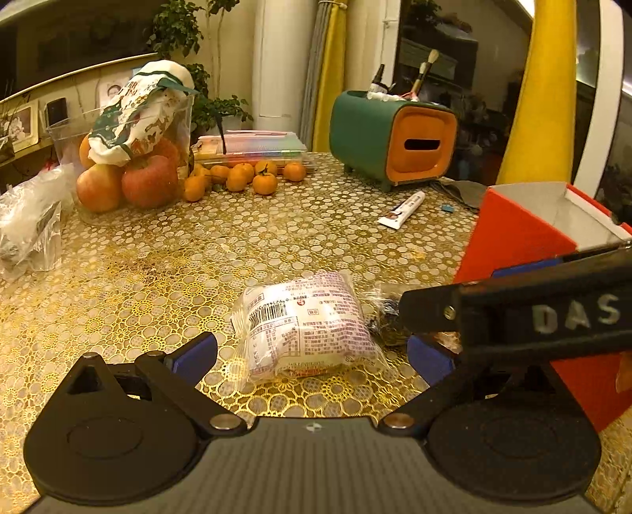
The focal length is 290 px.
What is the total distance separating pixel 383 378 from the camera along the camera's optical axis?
0.188 meters

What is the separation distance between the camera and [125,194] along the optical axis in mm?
332

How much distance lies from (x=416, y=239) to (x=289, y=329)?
235 millimetres

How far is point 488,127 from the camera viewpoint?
6.961 ft

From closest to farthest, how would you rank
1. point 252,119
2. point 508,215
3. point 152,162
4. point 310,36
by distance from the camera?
point 508,215 → point 152,162 → point 310,36 → point 252,119

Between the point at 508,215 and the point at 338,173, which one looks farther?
the point at 338,173

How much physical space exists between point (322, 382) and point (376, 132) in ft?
1.148

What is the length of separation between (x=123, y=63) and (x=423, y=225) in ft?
5.944

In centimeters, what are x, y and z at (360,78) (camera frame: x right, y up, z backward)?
(25.4, 98.7, -135.3)

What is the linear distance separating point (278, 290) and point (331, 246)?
140 millimetres

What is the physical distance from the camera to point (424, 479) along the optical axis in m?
0.041

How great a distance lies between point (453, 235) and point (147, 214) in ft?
1.347

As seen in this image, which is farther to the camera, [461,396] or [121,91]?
[121,91]

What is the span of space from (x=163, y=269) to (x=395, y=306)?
0.711 ft

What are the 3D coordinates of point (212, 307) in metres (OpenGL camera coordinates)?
(-0.082, -0.037, -0.231)

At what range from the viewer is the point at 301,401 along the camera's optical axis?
0.564 feet

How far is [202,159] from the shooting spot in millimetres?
434

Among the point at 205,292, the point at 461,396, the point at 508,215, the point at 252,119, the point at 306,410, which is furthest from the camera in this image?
the point at 252,119

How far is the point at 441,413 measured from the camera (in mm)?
61

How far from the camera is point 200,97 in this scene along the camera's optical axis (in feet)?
4.413

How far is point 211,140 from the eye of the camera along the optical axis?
47.3 centimetres

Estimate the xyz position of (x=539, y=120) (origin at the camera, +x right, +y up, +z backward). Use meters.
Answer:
(0.459, 0.288, -0.416)

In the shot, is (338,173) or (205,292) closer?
(205,292)
